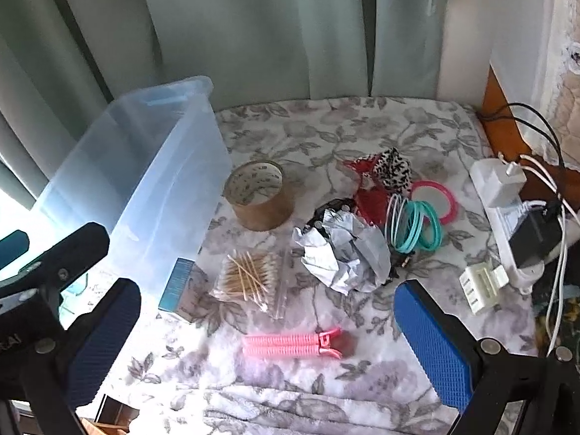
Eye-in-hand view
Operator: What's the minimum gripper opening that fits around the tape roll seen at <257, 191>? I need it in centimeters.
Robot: 7.8 centimeters
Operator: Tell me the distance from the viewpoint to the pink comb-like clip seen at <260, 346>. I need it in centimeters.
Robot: 29.9 centimeters
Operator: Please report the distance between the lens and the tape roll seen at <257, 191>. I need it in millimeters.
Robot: 454 millimeters
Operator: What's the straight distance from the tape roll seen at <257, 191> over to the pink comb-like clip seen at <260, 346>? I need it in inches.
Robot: 8.9 inches
